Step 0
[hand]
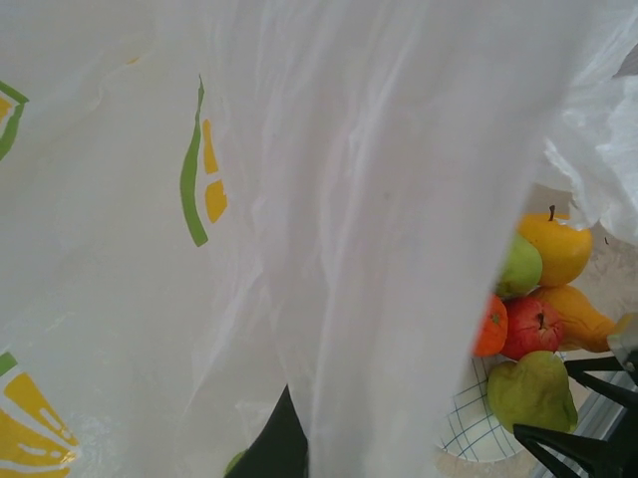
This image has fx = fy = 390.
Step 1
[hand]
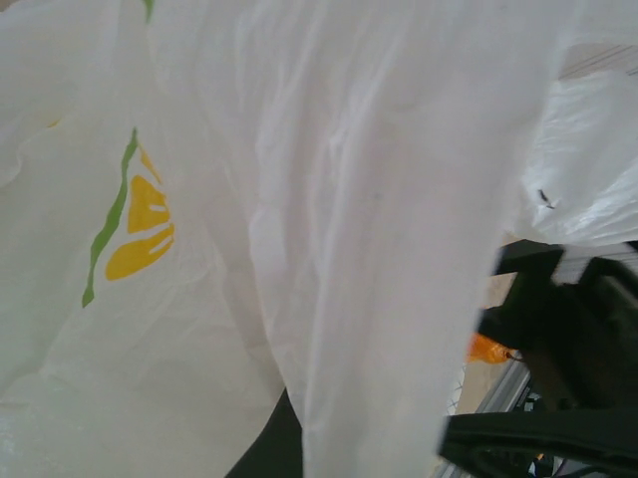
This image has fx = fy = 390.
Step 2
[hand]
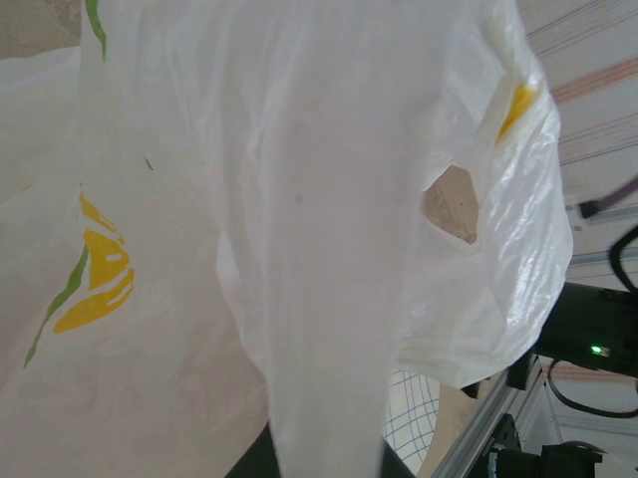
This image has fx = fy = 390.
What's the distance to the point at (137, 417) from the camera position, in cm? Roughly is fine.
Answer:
~26 centimetres.
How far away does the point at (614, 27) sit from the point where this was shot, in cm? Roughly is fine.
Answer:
~60 centimetres.
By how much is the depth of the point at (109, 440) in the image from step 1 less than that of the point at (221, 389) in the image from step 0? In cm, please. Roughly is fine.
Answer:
4 centimetres.
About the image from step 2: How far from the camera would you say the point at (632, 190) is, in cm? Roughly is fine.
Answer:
~63 centimetres.
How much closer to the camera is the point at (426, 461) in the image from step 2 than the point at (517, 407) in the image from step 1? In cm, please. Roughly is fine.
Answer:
7 centimetres.
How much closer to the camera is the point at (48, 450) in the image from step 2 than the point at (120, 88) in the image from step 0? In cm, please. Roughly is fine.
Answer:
6 centimetres.
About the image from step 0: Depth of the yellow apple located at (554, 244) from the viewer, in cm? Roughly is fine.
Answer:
~36 centimetres.
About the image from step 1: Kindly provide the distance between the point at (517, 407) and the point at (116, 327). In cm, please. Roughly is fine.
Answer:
~53 centimetres.
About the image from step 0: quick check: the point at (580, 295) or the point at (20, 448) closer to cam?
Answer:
The point at (20, 448).
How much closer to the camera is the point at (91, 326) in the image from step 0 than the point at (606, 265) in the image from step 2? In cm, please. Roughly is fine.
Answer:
43 centimetres.
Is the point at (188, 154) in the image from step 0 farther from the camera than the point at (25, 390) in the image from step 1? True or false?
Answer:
True.
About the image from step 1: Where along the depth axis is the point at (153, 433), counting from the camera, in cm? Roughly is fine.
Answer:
~25 centimetres.
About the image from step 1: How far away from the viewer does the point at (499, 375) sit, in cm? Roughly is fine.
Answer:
~52 centimetres.
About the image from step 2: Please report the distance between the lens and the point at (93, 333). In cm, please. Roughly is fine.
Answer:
~25 centimetres.
